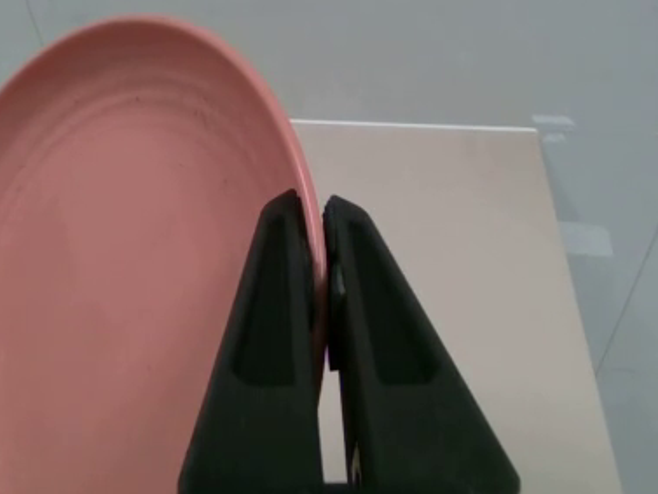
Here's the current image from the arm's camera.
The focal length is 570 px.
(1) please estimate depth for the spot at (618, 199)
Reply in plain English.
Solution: It's about 28.1 inches away.
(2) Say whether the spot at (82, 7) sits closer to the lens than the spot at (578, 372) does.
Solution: no
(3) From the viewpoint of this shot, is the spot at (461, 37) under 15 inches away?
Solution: no
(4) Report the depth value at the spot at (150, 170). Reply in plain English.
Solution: Roughly 6.4 inches from the viewpoint.
